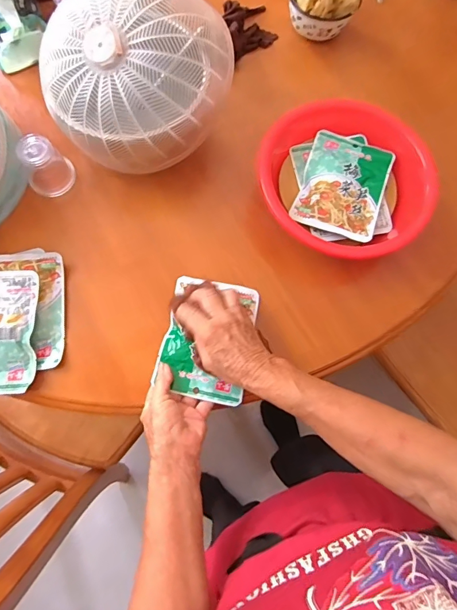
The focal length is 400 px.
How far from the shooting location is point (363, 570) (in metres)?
0.28

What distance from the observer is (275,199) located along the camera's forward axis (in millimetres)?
498

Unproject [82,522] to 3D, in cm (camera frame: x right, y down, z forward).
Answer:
(-42.1, 61.7, 121.4)

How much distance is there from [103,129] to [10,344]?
0.938 feet

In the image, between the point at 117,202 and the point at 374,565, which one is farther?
the point at 117,202

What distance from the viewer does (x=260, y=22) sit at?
2.147ft

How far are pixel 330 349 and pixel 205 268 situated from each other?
7.69 inches

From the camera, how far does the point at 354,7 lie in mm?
570

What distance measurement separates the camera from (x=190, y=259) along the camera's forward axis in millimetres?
549

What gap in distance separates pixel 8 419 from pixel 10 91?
0.60 m

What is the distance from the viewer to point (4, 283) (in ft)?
1.67

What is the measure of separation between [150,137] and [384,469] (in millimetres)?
426

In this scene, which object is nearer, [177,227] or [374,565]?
[374,565]

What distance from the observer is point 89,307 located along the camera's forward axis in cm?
53.2

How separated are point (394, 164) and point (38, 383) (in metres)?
0.56

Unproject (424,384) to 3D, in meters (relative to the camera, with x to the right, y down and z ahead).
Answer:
(0.389, 0.153, 0.827)

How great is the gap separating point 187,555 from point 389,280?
1.355 ft

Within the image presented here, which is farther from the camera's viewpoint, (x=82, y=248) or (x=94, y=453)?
(x=94, y=453)

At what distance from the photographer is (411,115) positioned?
593mm

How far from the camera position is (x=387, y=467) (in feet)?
1.20

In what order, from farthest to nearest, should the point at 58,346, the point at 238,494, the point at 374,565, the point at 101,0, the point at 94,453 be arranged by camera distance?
the point at 238,494 > the point at 94,453 > the point at 58,346 > the point at 101,0 > the point at 374,565

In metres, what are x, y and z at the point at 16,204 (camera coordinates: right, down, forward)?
(-0.303, -0.145, 0.552)

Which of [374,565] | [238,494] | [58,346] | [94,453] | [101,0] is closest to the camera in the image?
[374,565]
